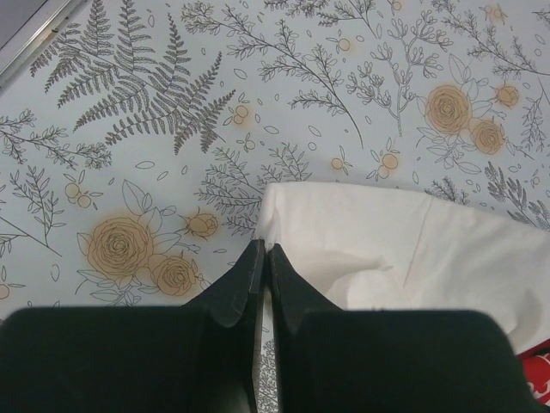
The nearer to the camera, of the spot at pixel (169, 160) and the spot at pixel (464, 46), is the spot at pixel (169, 160).
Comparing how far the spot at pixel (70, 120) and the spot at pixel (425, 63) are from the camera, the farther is the spot at pixel (425, 63).
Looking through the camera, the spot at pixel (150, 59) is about 229 mm away.
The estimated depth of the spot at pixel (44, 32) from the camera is 221 mm.
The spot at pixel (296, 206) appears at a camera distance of 233 mm.
